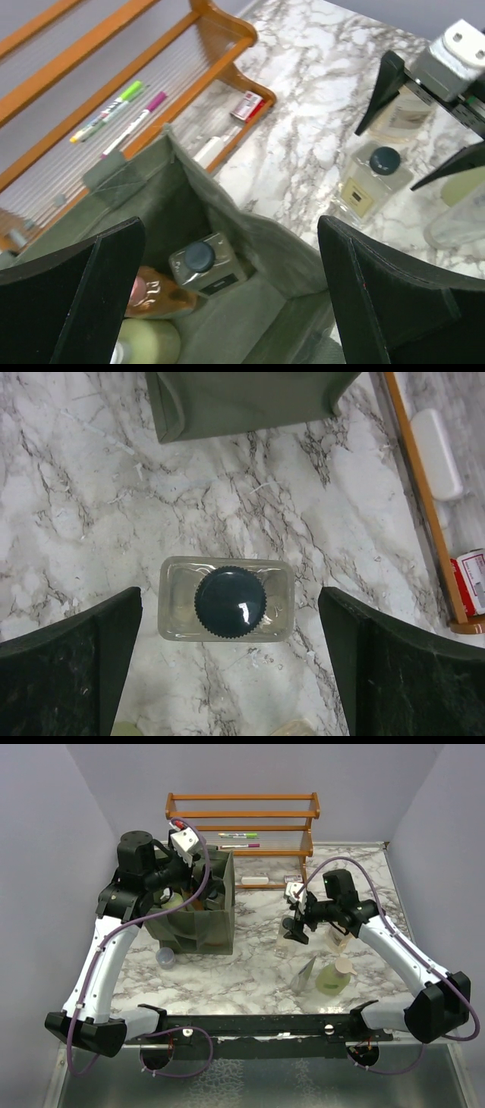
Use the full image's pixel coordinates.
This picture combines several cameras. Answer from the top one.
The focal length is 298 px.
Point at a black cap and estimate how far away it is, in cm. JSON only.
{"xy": [202, 262], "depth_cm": 33.1}
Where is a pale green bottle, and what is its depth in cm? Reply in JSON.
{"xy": [148, 340], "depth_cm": 35.9}
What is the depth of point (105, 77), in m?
0.500
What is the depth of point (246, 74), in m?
0.685
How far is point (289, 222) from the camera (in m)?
0.527
